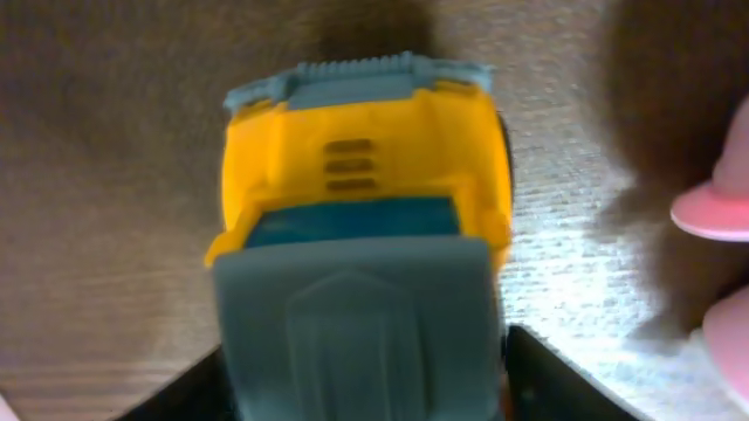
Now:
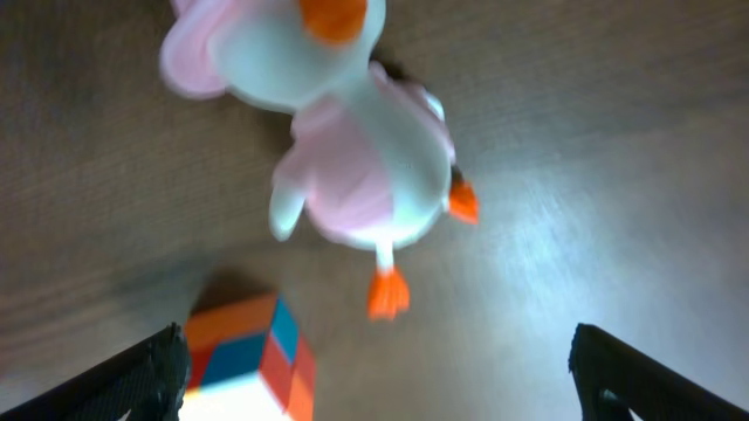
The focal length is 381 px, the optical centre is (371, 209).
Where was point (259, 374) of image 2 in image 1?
out of view
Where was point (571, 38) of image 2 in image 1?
out of view
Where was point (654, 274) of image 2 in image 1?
out of view
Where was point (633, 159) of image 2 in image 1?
out of view
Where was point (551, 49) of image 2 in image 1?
out of view
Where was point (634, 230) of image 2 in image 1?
out of view
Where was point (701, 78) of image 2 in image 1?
out of view
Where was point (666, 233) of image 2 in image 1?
out of view
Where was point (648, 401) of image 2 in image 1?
on the gripper
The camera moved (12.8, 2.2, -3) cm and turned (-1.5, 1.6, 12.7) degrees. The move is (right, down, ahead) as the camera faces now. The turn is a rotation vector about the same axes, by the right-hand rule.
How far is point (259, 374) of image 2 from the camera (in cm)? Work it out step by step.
In image 1: out of view, so can't triangulate
Depth ≈ 13.9 cm
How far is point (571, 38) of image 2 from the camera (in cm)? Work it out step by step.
In image 1: out of view, so can't triangulate
Depth ≈ 14.2 cm
